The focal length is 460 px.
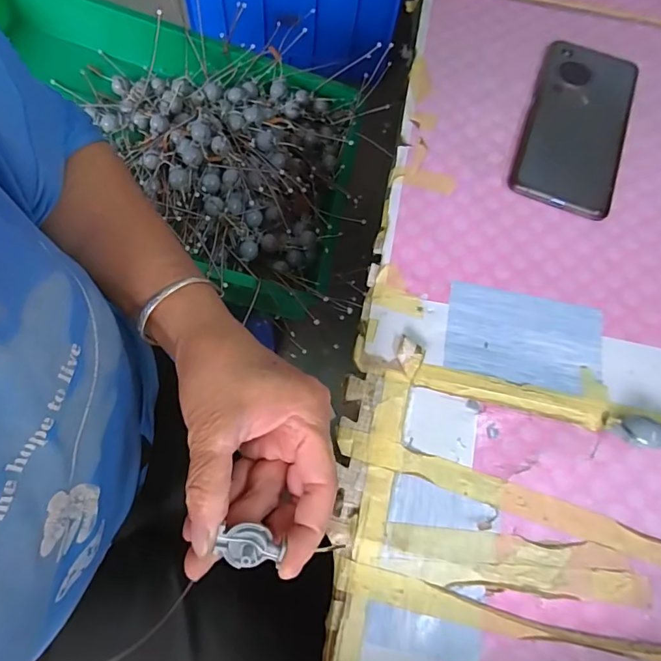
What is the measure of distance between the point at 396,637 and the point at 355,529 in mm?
63

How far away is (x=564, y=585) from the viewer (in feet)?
0.95

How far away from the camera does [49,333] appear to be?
0.22 metres

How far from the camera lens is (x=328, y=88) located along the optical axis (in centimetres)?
66.0

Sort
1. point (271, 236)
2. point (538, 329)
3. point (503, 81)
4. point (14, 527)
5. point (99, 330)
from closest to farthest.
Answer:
point (14, 527) < point (99, 330) < point (538, 329) < point (503, 81) < point (271, 236)

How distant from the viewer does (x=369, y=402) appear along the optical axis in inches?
12.41

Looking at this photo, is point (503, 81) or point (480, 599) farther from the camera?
point (503, 81)

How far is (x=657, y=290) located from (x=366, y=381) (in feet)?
0.75

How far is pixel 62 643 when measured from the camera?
1.059ft

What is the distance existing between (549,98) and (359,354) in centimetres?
27.4

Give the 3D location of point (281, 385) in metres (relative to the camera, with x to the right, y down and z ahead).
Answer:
(-0.027, 0.029, 0.248)

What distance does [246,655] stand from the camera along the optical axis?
365mm

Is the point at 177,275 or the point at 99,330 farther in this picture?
the point at 177,275

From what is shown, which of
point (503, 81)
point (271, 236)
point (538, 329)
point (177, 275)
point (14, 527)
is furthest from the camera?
point (271, 236)

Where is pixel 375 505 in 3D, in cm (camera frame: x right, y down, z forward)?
(2.7, 10.8, 29.5)

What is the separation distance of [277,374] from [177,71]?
619 millimetres

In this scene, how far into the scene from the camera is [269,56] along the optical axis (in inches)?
24.94

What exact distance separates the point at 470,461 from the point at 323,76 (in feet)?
1.96

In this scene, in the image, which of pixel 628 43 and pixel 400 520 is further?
pixel 628 43

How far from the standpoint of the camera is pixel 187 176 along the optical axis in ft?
1.84

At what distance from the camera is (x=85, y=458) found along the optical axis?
271 millimetres

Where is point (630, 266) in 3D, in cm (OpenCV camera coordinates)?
(22.2, -4.9, 35.7)

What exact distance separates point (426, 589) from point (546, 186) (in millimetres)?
297
